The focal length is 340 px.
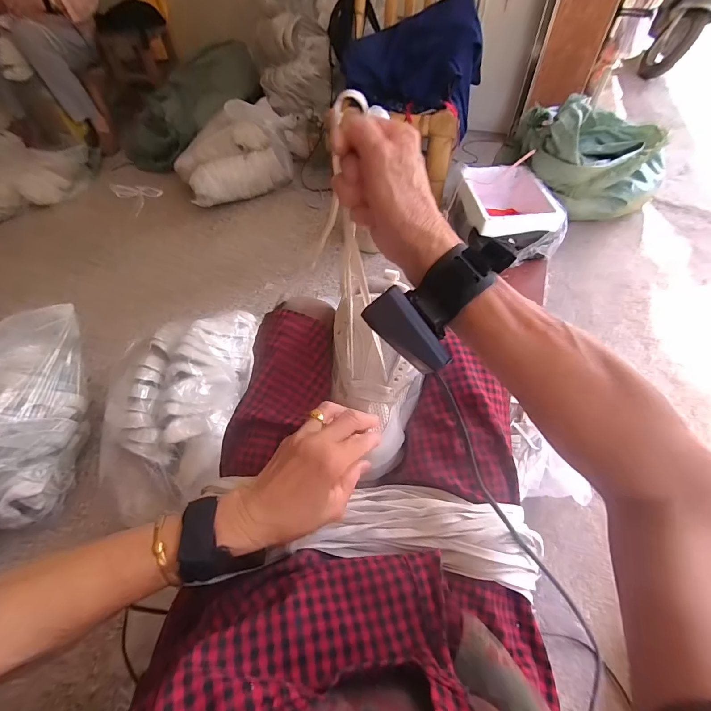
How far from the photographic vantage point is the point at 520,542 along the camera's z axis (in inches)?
12.54

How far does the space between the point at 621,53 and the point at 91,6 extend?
91.59 inches

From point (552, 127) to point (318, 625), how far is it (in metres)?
1.405

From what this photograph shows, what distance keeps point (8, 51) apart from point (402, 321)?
2321 millimetres

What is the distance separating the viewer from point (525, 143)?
1.235 m

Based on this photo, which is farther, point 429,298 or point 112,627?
point 112,627

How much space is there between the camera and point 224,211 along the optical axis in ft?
4.640

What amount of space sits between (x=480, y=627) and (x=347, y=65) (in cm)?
158.3

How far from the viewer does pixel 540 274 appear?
1.116 metres

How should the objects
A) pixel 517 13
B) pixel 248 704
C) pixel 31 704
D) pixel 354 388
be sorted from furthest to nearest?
pixel 517 13
pixel 31 704
pixel 354 388
pixel 248 704

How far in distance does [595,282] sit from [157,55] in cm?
227.2

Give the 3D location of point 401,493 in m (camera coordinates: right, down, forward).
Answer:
(0.047, 0.142, 0.351)

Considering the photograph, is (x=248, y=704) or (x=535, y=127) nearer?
(x=248, y=704)

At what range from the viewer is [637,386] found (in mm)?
190

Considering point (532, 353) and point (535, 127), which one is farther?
point (535, 127)

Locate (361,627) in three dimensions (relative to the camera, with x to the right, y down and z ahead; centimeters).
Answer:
(0.4, 19.5, 24.6)

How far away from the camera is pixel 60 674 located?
0.589 m

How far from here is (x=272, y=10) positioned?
1353 mm

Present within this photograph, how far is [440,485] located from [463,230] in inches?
43.55

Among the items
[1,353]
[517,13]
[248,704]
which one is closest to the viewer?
[248,704]

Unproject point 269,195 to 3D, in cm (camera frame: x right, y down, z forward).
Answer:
(-37.2, -68.7, 147.6)

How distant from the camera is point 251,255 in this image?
4.438 feet

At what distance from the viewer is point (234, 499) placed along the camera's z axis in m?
0.287
